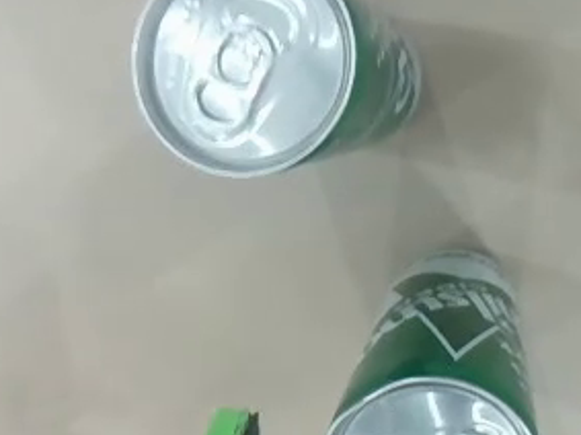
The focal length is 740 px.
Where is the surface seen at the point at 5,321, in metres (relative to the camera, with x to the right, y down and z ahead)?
(-0.142, 0.050, 0.348)

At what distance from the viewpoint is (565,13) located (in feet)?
0.851

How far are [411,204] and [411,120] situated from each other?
3.3 centimetres

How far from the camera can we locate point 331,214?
0.295 m

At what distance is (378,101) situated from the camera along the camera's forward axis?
0.626 ft

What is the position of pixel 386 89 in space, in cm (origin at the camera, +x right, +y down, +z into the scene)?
(2.5, -3.5, 19.8)

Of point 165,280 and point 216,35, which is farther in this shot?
point 165,280

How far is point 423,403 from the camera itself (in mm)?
158

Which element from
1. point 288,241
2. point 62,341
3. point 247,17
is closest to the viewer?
point 247,17

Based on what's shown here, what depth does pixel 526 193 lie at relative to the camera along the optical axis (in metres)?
0.273

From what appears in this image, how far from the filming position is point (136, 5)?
305 mm

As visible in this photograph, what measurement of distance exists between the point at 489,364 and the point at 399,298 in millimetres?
63

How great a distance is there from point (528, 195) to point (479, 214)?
20 millimetres

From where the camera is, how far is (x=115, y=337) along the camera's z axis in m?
0.331

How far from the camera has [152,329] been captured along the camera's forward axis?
32.5 centimetres

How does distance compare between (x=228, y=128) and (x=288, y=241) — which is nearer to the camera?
(x=228, y=128)

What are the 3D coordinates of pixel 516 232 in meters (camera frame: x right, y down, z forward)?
(0.086, 0.006, 0.277)

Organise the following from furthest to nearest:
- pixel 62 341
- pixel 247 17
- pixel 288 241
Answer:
pixel 62 341
pixel 288 241
pixel 247 17

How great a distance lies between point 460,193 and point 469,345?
0.368 feet

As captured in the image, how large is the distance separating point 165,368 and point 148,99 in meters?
0.184

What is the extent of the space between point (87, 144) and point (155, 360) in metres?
0.099

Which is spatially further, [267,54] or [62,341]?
[62,341]

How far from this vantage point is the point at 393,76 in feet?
0.671
